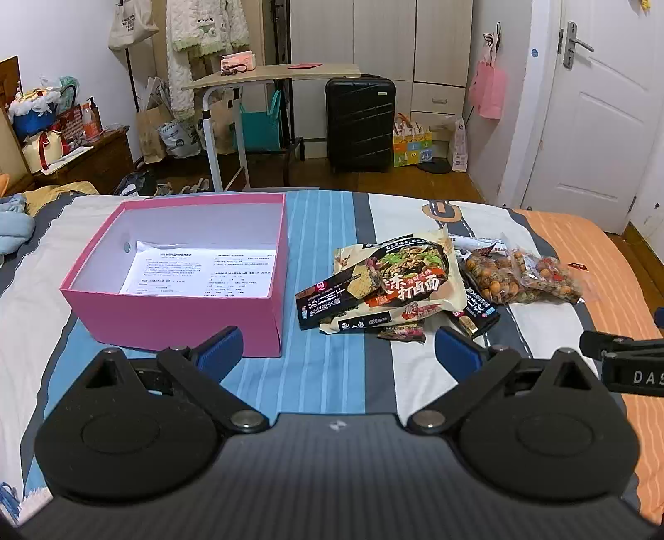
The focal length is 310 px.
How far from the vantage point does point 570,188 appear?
43.69 inches

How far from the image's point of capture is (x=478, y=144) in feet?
4.621

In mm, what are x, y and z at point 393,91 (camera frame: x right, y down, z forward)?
(275, -782, 1295)

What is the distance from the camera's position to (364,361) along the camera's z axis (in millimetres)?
323

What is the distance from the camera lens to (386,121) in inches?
55.31

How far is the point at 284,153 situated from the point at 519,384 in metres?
1.553

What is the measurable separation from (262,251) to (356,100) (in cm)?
115.3

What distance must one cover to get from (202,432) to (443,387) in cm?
29.4

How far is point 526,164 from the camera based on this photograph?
110.4cm

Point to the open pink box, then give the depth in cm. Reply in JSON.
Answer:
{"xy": [183, 310], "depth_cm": 27.3}

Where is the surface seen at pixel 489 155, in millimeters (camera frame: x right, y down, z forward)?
(736, -488, 1299)

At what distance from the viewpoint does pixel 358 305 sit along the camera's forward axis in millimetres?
345

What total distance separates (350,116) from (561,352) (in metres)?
1.486

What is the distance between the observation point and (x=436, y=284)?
323mm

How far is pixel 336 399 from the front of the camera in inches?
11.24

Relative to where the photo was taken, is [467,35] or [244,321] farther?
[467,35]

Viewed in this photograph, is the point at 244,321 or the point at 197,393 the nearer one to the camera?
the point at 197,393

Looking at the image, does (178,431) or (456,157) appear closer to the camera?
(178,431)
